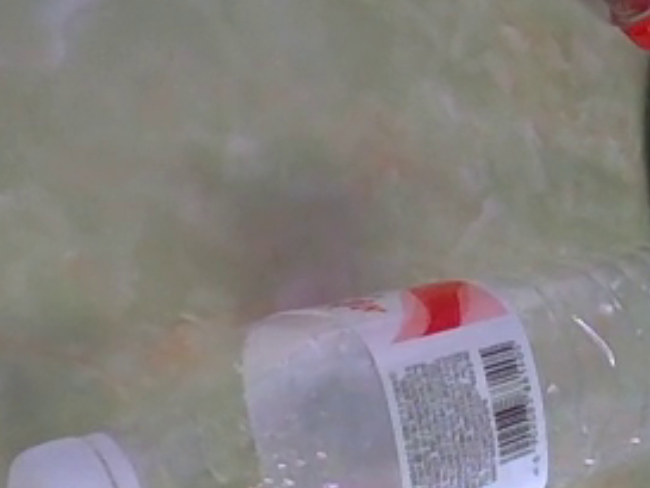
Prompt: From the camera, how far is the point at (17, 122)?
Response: 22.4 cm

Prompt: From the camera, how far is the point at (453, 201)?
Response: 30.7 cm

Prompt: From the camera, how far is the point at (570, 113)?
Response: 34.8 cm

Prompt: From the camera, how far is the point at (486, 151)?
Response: 31.9 cm

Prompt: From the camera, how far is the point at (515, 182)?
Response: 32.5 cm

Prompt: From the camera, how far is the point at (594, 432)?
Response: 24.2 cm

